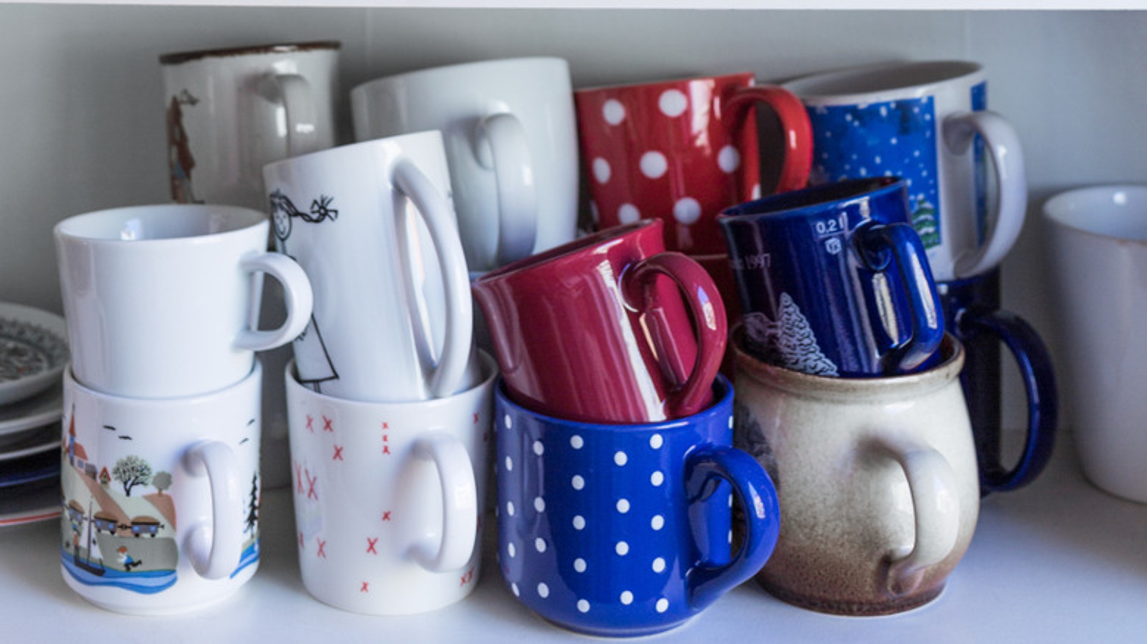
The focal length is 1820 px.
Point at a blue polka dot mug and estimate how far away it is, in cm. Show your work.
Position in the image: (628, 518)
Opposite edges: (499, 515), (778, 518)
Apparent size = √((778 − 499)² + (518 − 515)²) = 279 px
Physical size ≈ 10.8 cm
Depth = focal length × physical size / apparent size = 1820 × 10.8 / 279 = 70.5 cm
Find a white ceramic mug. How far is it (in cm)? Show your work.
Position in the image: (377, 268)
Opposite edges: (353, 144), (403, 400)
Apparent size = √((403 − 353)² + (400 − 144)²) = 261 px
Physical size ≈ 10.3 cm
Depth = focal length × physical size / apparent size = 1820 × 10.3 / 261 = 71.8 cm
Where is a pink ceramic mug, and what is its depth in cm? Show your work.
Position in the image: (608, 328)
Opposite edges: (484, 313), (725, 340)
Apparent size = √((725 − 484)² + (340 − 313)²) = 243 px
Physical size ≈ 9.2 cm
Depth = focal length × physical size / apparent size = 1820 × 9.2 / 243 = 68.9 cm
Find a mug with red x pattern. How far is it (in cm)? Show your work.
Position in the image: (388, 494)
Opposite edges: (377, 612), (400, 403)
Apparent size = √((400 − 377)² + (612 − 403)²) = 210 px
Physical size ≈ 8.4 cm
Depth = focal length × physical size / apparent size = 1820 × 8.4 / 210 = 72.8 cm
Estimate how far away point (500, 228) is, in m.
0.762
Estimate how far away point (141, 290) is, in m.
0.700
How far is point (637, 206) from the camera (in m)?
0.813
